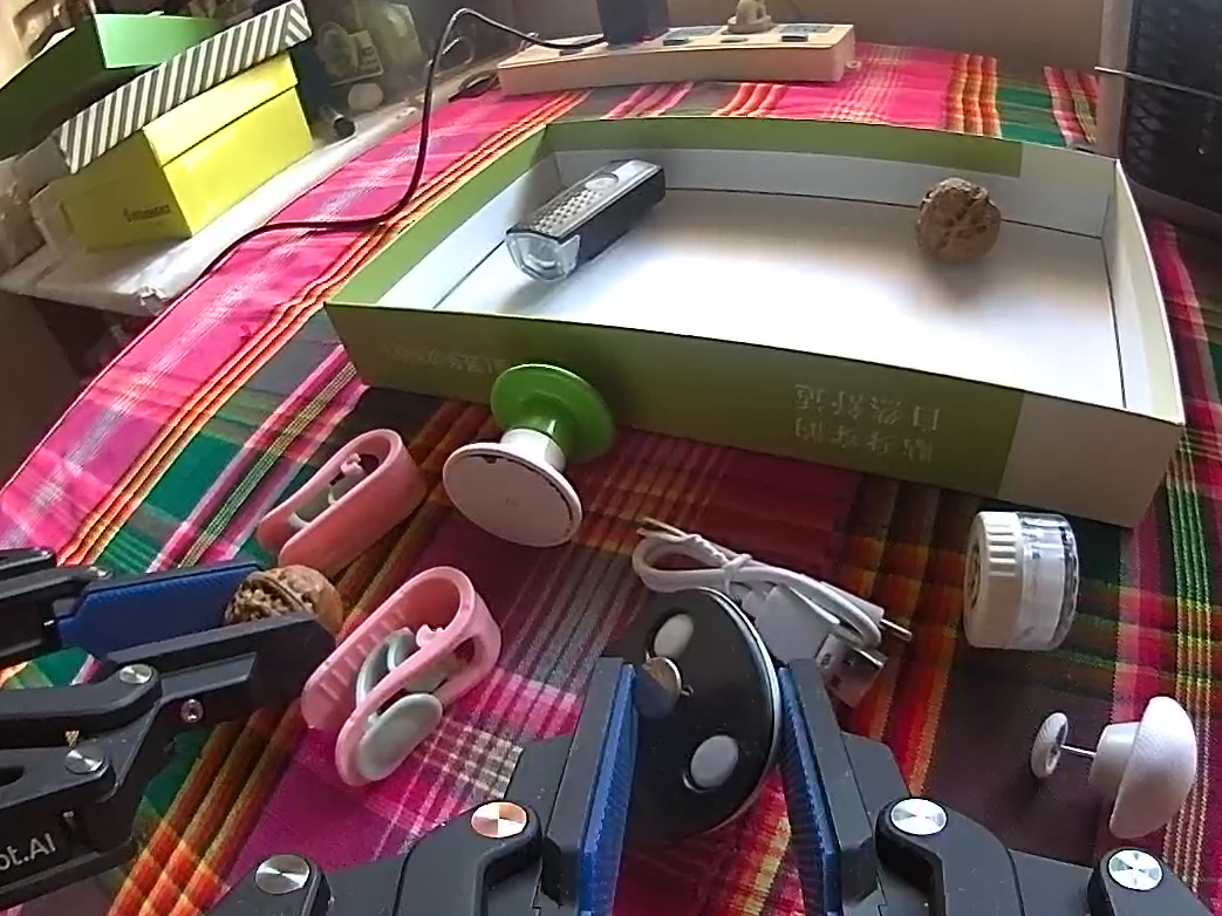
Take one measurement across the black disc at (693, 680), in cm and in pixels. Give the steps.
Actual span ≈ 4.1 cm
Edges: (684, 591), (709, 830)
Apparent span = √((709 - 684)² + (830 - 591)²) = 240 px
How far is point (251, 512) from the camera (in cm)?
19.7
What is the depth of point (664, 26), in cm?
44.0
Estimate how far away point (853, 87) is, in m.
0.382
